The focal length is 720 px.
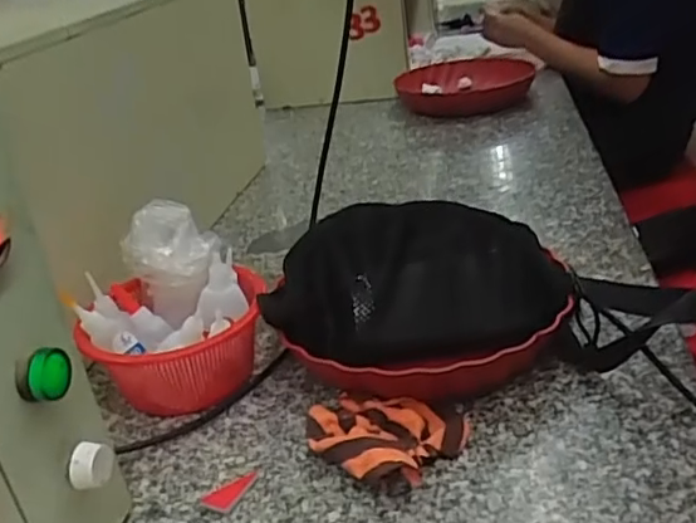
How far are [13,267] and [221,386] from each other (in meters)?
0.235

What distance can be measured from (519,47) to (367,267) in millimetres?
984

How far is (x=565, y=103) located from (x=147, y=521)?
0.968m

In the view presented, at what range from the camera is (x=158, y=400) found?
0.561 meters

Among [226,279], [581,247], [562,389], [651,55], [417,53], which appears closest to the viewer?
[562,389]

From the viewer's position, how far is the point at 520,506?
1.459ft

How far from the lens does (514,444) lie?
1.621 ft

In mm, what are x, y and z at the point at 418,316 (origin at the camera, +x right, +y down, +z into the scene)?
(57, 44, 576)

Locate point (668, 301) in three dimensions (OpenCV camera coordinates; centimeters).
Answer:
(24.7, 3.0, 55.5)

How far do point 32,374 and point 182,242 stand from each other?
0.785ft

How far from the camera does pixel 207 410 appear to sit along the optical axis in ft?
1.877

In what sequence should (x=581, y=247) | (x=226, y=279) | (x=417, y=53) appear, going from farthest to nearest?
(x=417, y=53) > (x=581, y=247) > (x=226, y=279)

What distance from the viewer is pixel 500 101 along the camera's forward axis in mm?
1174

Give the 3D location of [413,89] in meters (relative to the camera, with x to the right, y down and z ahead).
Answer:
(0.115, -0.299, 1.259)

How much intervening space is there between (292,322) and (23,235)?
0.231m

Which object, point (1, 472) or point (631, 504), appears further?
point (631, 504)

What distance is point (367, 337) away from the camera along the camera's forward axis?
56.7 cm

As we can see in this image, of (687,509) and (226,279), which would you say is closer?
(687,509)

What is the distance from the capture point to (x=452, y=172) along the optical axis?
96.9 centimetres

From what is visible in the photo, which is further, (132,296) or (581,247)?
(581,247)

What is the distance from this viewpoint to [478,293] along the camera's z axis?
0.581 meters

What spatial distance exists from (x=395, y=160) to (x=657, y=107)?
608mm

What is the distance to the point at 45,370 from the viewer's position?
380mm
